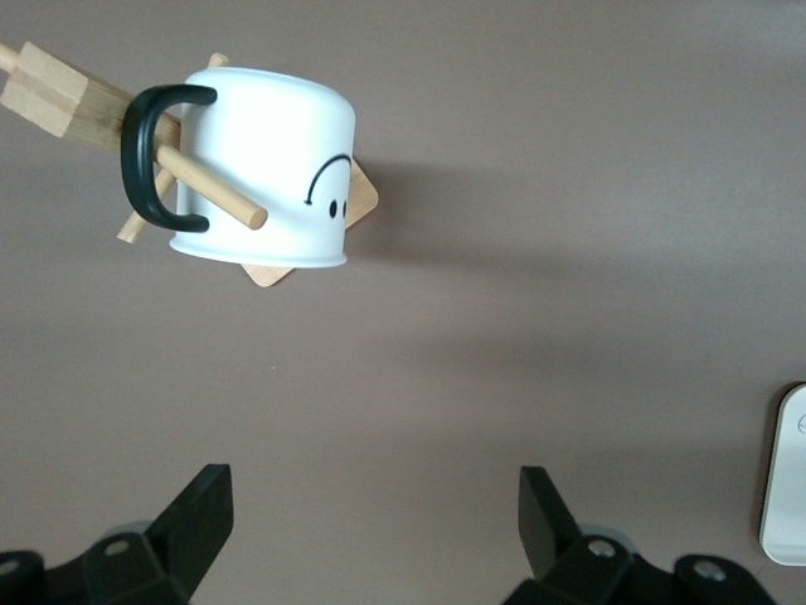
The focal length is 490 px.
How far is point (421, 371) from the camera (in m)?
0.543
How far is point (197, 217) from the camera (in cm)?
22.9
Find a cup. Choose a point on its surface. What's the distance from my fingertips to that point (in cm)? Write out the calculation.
Where the fingertips would meet: pixel (376, 492), depth ~ 16.4 cm
Cup: pixel (270, 132), depth ~ 22.2 cm
Ahead = object depth - fingertip depth = 22.2 - 16.4 = 5.8 cm
Right of the fingertips ~ -5.2 cm
Down from the fingertips ~ -14.2 cm
Straight-line distance = sqrt(ahead**2 + right**2 + down**2) = sqrt(5.8**2 + (-5.2)**2 + (-14.2)**2) = 16.2 cm
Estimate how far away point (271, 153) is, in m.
0.224
